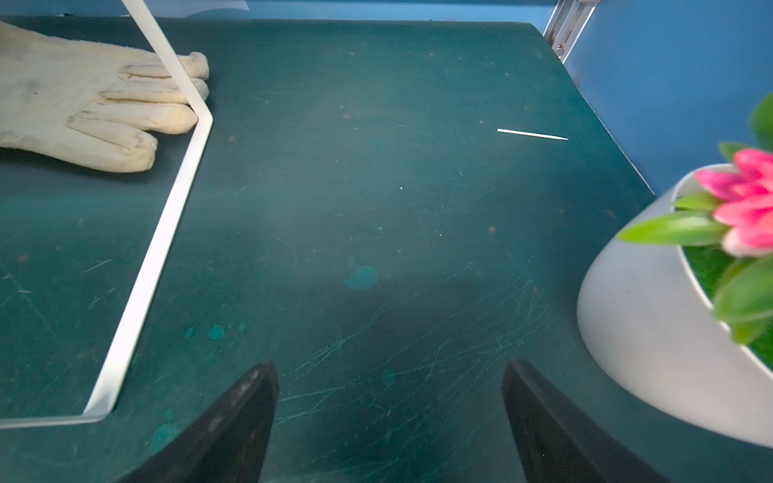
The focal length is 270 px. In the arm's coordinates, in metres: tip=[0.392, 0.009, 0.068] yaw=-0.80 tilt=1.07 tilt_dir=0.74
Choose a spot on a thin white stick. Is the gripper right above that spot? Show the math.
Thin white stick: at (521, 133)
Going straight down, the gripper lands at: (380, 400)
Gap right in the image ≈ 0.127 m
Gap up in the image ≈ 0.201 m
Image right, in the arm's axes = (cos(yaw), sin(yaw)) = (cos(-0.80), sin(-0.80)) = (0.697, -0.717)
Image up, in the arm's axes = (-sin(yaw), cos(yaw)) = (0.717, 0.697)
Move = gap right × image right + gap up × image up = 0.127 × (0.697, -0.717) + 0.201 × (0.717, 0.697) = (0.233, 0.049) m
Goal = tip + move = (0.392, 0.009) + (0.233, 0.049) = (0.625, 0.058) m
Distance to move = √(0.233² + 0.049²) = 0.238 m
Lined up (within 0.02 m)? 0.238 ≥ 0.02, so no
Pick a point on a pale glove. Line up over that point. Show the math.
Pale glove: at (84, 94)
Going straight down, the gripper lands at: (380, 400)
Gap right in the image ≈ -0.245 m
Gap up in the image ≈ 0.194 m
Image right, in the arm's axes = (cos(yaw), sin(yaw)) = (cos(-0.80), sin(-0.80)) = (0.697, -0.717)
Image up, in the arm's axes = (-sin(yaw), cos(yaw)) = (0.717, 0.697)
Move = gap right × image right + gap up × image up = -0.245 × (0.697, -0.717) + 0.194 × (0.717, 0.697) = (-0.032, 0.311) m
Goal = tip + move = (0.392, 0.009) + (-0.032, 0.311) = (0.360, 0.320) m
Distance to move = √((-0.032)² + 0.311²) = 0.313 m
Lined up before the move (within 0.02 m)? 0.313 ≥ 0.02, so no
